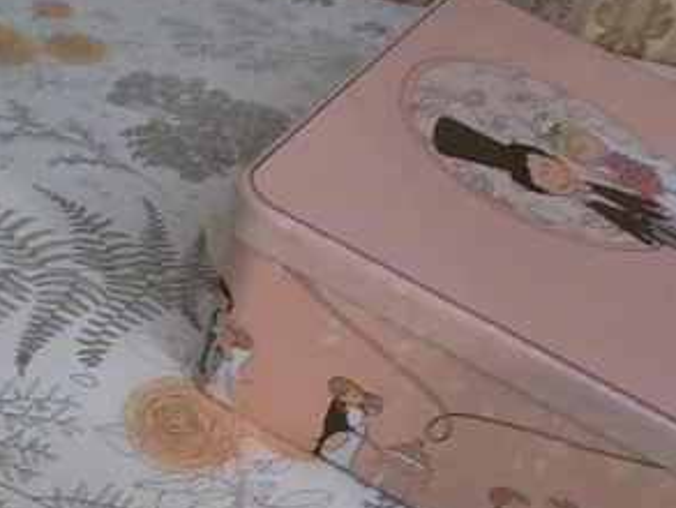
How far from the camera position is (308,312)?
27.3 cm

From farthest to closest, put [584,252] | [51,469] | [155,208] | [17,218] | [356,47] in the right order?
1. [356,47]
2. [155,208]
3. [17,218]
4. [584,252]
5. [51,469]

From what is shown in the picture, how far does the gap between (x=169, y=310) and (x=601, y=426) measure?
166 mm

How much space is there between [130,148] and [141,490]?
18.4 cm

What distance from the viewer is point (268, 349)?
11.31 inches

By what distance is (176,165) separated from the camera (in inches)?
16.20

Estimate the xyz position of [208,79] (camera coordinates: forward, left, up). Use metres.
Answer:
(0.478, 0.067, 0.089)

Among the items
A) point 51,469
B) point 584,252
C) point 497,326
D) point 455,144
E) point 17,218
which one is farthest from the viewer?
point 17,218

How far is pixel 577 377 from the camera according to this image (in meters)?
0.245

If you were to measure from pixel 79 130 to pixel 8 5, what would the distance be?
0.110 m

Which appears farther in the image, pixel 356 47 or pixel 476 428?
pixel 356 47

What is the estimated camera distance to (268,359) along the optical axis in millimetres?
289

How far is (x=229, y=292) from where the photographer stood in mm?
284

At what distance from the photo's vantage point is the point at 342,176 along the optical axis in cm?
28.3

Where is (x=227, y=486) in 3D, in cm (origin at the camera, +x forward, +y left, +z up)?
(28.4, 3.6, -7.5)

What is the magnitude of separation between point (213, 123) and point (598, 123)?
183 mm

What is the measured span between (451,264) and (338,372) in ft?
0.164

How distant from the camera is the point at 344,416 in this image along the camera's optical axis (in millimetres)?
289

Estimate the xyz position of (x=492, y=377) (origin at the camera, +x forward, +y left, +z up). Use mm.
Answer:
(257, -45, -36)

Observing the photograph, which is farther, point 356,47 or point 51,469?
point 356,47

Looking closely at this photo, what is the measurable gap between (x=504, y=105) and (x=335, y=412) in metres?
0.144

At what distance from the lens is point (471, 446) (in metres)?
0.274
